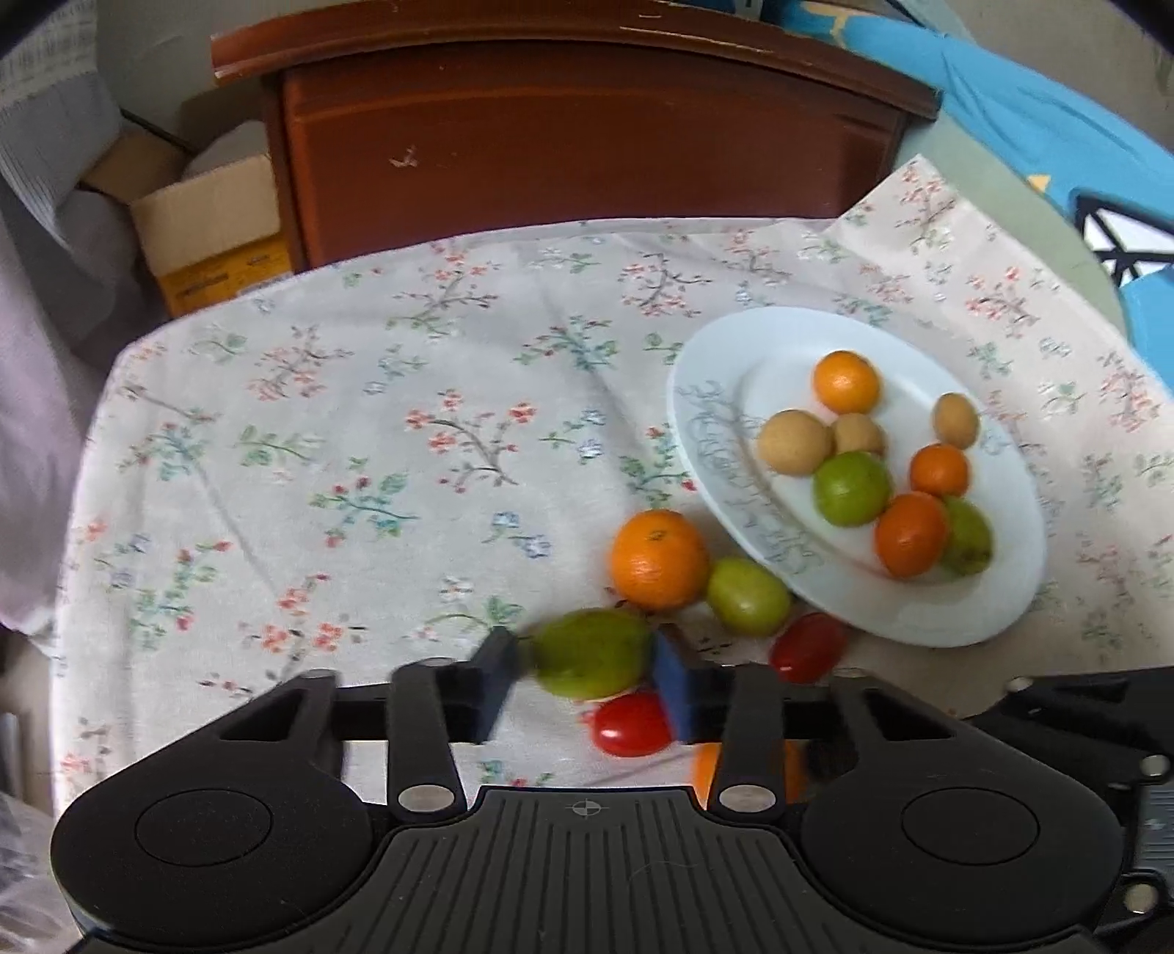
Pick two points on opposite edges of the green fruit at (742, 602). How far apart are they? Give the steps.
Physical size ≈ 2.2 cm
Edge pixels: (727, 626), (764, 569)
Size in pixels = √((764 − 727)² + (626 − 569)²) = 68 px
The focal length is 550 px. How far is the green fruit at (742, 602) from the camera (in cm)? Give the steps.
Distance = focal length × physical size ÷ size in pixels = 550 × 2.2 ÷ 68 = 17.8 cm
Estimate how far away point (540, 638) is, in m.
0.16
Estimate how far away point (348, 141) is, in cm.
22.0
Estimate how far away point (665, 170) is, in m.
0.30
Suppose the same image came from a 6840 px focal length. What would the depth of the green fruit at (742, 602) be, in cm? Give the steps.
Distance = focal length × physical size ÷ size in pixels = 6840 × 2.2 ÷ 68 = 221.3 cm
